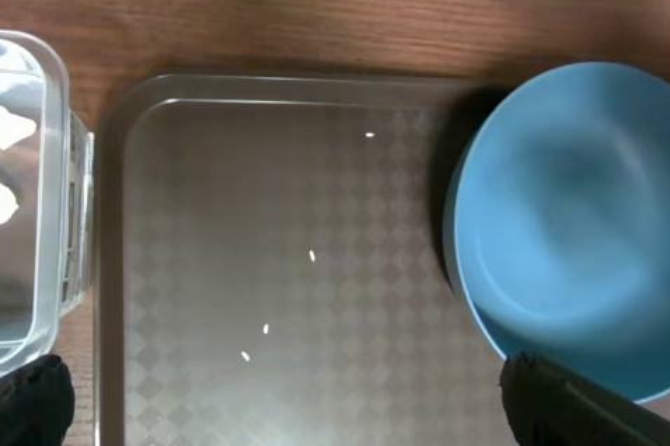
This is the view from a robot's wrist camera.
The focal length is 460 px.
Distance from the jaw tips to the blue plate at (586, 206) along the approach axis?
about 21.7cm
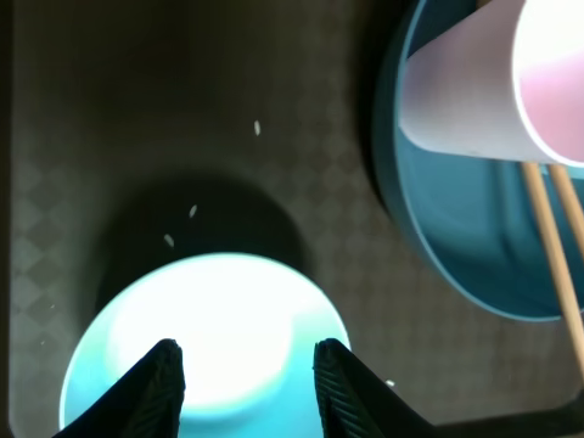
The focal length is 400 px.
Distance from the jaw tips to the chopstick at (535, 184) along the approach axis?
about 12.0cm
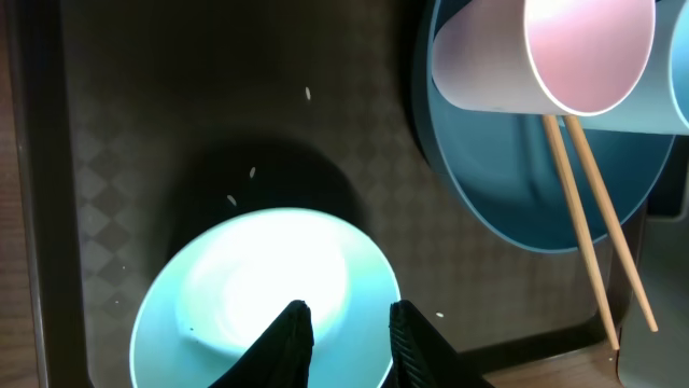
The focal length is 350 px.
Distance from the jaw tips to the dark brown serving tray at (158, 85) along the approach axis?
about 10.1cm
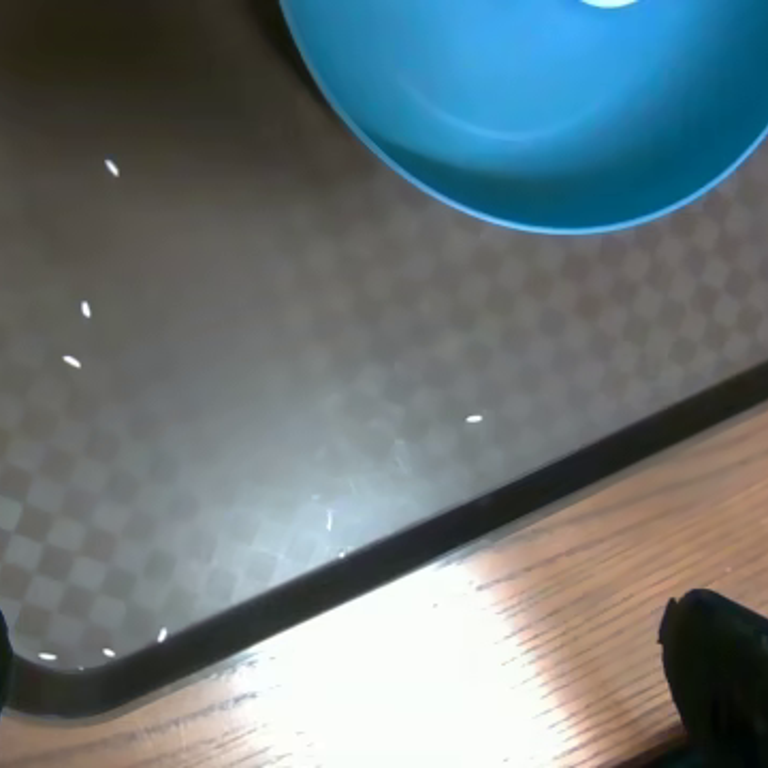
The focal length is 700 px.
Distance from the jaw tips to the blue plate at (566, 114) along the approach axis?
about 22.9cm
